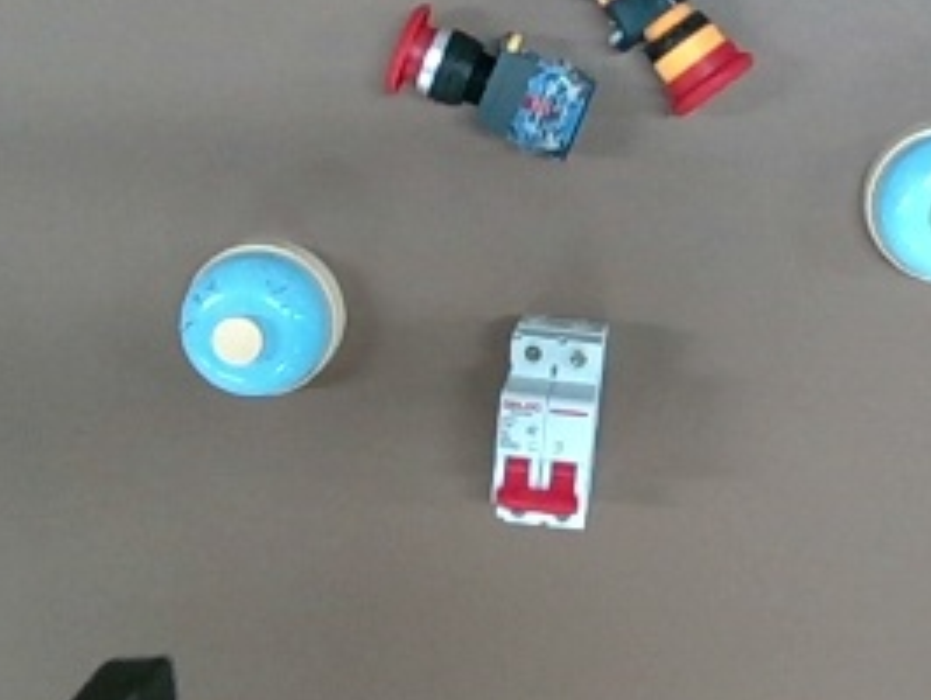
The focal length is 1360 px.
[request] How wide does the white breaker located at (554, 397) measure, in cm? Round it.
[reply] 4 cm
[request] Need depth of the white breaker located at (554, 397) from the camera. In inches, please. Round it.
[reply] 20 in
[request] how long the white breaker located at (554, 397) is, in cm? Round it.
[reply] 8 cm
